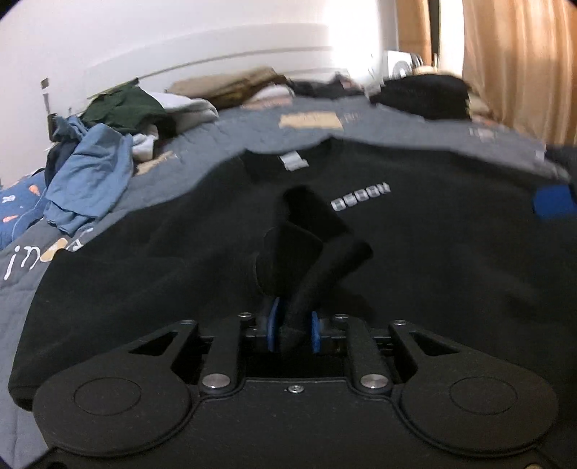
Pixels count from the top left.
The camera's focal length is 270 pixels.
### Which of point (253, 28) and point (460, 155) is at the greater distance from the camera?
point (253, 28)

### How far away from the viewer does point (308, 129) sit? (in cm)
68.6

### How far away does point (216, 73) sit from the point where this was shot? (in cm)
131.4

